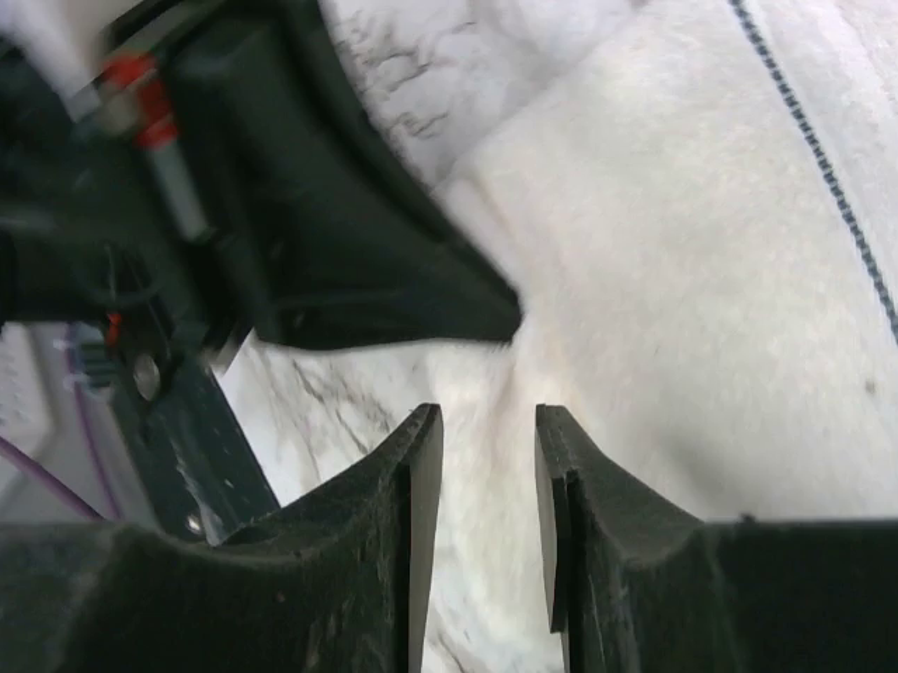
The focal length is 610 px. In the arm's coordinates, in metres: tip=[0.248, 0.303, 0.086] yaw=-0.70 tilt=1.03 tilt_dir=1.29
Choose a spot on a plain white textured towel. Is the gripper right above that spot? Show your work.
Plain white textured towel: pixel (783, 211)
Where the gripper would land: (602, 399)
Error right in the picture ≈ 0.058 m
Error up in the picture ≈ 0.052 m
Picture right, in the arm's axes = (cos(yaw), sin(yaw)) = (cos(-0.70), sin(-0.70)) = (0.765, -0.644)
Picture up, in the arm's axes = (-sin(yaw), cos(yaw)) = (0.644, 0.765)
Move = error right × picture right + error up × picture up = 0.058 × (0.765, -0.644) + 0.052 × (0.644, 0.765) = (0.078, 0.002) m
Target = tip + move = (0.248, 0.303) + (0.078, 0.002) = (0.326, 0.305) m
Distance to move = √(0.078² + 0.002²) = 0.078 m
Lined up (within 0.02 m)? 0.078 ≥ 0.02, so no
